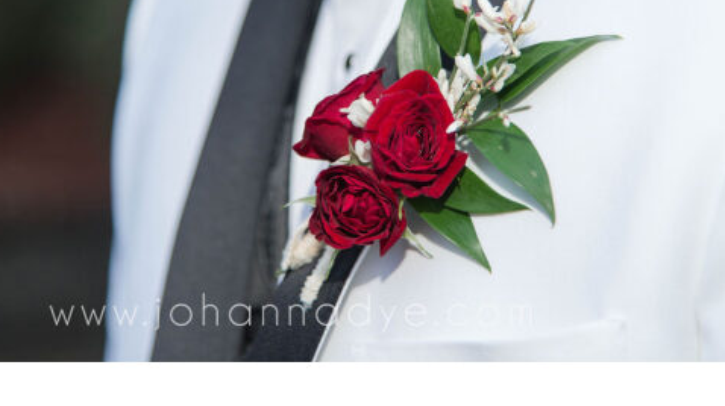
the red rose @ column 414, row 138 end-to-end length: 4.4 cm
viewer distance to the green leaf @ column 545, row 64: 55.4 cm
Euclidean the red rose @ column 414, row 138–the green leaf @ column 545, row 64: 5.6 cm
